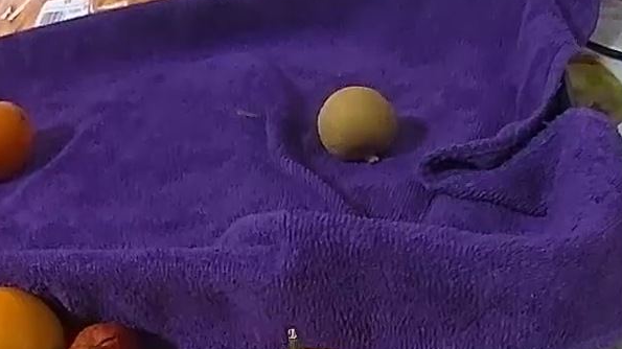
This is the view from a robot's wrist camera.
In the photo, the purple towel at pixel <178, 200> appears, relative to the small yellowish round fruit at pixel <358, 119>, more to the left.
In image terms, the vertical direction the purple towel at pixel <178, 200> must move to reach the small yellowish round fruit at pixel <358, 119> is up.
